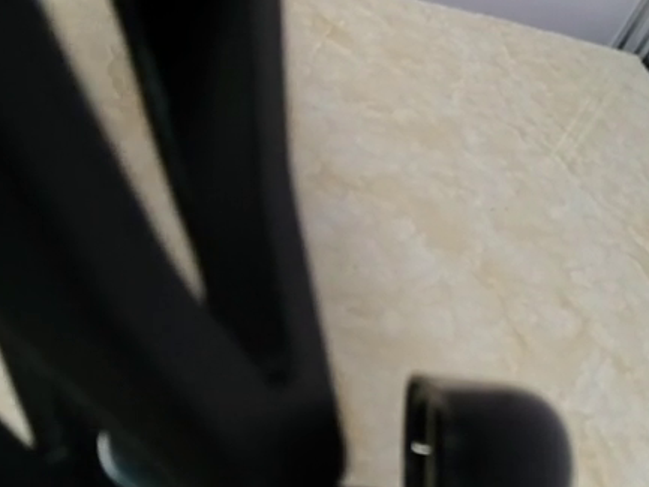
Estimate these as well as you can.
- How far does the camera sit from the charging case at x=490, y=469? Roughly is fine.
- Around 7cm.
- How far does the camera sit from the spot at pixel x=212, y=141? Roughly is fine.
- Around 8cm.
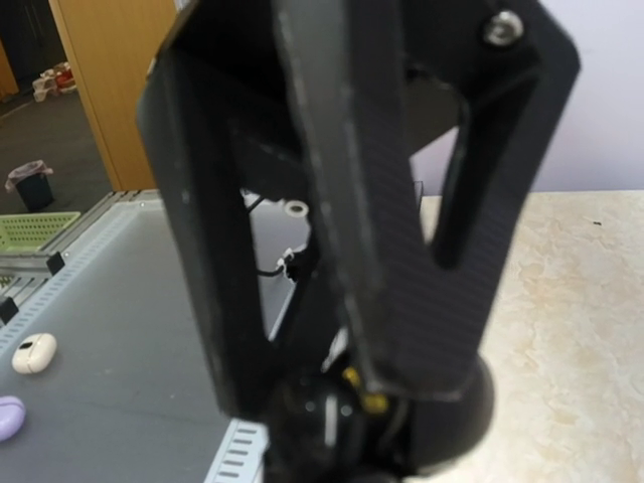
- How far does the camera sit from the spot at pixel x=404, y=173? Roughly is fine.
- Around 6cm.
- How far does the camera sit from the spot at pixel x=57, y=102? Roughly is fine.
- Around 518cm.
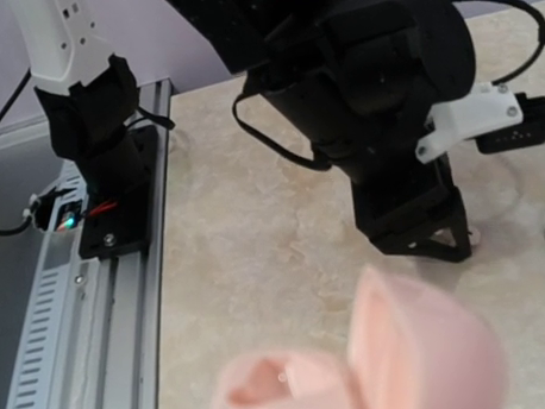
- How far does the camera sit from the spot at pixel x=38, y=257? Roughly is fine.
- Around 58cm.
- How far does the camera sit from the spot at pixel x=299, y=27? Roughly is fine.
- Around 33cm.
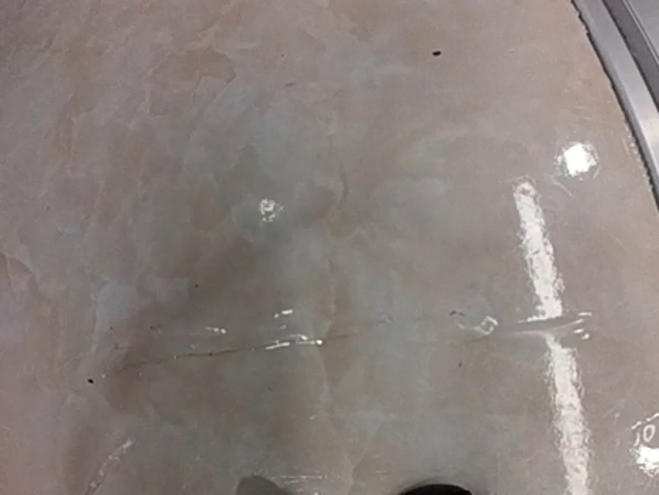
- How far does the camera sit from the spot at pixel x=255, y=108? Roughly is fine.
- Around 14cm.
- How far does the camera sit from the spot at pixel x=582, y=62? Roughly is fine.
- Around 13cm.
